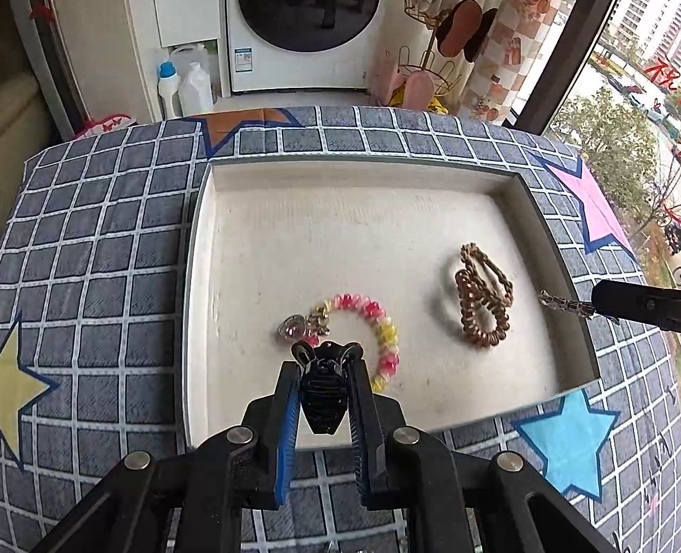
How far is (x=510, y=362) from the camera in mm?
230

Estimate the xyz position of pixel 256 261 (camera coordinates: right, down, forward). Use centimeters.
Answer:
(-6.2, -1.1, 24.3)

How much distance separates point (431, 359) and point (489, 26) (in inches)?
42.78

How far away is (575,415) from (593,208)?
0.949 feet

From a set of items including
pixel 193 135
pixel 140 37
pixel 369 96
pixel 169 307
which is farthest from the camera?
pixel 369 96

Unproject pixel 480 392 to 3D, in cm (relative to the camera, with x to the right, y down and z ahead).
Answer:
(10.1, 8.2, 21.6)

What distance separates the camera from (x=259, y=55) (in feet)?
3.536

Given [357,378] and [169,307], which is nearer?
[357,378]

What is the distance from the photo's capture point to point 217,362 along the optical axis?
0.204 m

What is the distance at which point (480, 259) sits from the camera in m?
0.264

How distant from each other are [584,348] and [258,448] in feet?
0.861

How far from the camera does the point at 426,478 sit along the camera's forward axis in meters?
0.062

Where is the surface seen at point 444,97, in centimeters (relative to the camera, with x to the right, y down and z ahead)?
(46.1, -78.0, 127.3)

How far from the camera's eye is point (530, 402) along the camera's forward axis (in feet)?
0.713

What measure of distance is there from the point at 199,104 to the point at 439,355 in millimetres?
1208

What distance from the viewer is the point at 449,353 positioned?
0.227 meters

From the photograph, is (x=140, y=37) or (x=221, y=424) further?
(x=140, y=37)

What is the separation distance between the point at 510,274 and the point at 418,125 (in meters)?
0.201

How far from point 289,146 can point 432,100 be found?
1.197 meters

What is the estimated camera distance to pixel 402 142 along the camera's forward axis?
338mm

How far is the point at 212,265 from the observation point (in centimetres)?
23.7

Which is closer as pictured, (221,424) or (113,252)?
(221,424)

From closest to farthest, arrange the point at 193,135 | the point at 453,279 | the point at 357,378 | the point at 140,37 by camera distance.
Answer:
the point at 357,378 → the point at 453,279 → the point at 193,135 → the point at 140,37
